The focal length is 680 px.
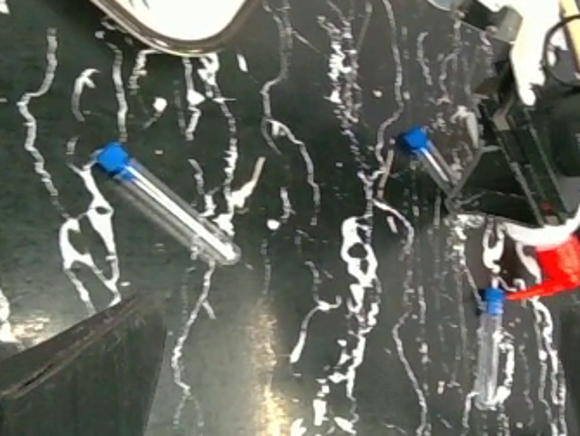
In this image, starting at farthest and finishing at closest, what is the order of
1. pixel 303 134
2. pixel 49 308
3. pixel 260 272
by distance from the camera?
pixel 303 134 → pixel 260 272 → pixel 49 308

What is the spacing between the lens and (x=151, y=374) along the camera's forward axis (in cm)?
14.4

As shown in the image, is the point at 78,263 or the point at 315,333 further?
the point at 315,333

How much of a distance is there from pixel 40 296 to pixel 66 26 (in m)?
0.132

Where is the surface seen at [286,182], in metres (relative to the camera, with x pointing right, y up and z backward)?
(-0.001, 0.021, -0.402)

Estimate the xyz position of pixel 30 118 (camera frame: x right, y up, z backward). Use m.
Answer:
(-0.120, 0.046, -0.330)

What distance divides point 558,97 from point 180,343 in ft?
0.798

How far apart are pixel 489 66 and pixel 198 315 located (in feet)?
1.020

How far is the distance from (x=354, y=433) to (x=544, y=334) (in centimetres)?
19.9

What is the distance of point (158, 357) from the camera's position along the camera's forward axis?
14.6 centimetres

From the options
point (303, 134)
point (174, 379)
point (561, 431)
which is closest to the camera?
point (174, 379)

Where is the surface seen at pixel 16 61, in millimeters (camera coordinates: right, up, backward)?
(-126, 73, -330)

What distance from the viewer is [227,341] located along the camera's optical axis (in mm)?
366

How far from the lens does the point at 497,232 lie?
498 mm

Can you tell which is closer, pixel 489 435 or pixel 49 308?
pixel 49 308

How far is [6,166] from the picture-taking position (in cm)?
32.1

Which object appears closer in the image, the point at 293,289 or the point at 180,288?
the point at 180,288

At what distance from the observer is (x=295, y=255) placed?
1.302 feet

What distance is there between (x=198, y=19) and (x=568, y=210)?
0.235 meters

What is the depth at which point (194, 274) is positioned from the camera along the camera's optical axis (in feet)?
1.187

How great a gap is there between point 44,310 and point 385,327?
0.666 feet

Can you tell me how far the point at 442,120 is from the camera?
48.2cm

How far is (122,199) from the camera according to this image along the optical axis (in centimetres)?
34.7
